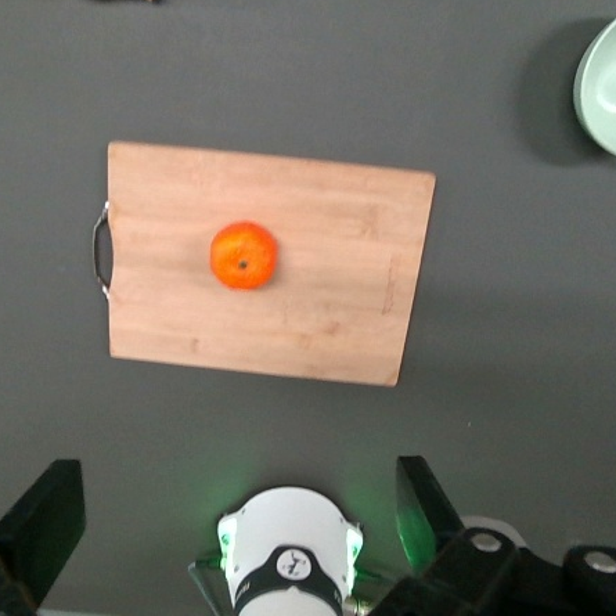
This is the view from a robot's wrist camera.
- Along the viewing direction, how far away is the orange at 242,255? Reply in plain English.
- The depth is 51 cm.
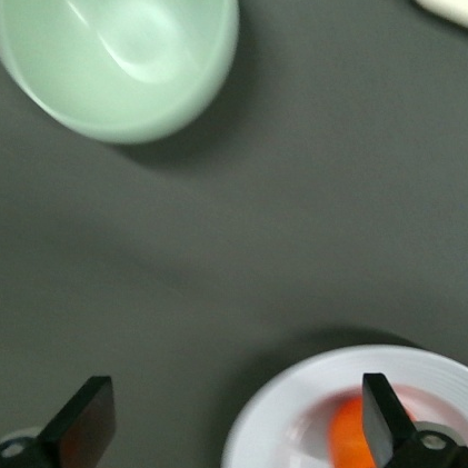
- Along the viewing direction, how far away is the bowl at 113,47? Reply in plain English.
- The depth is 28 cm.
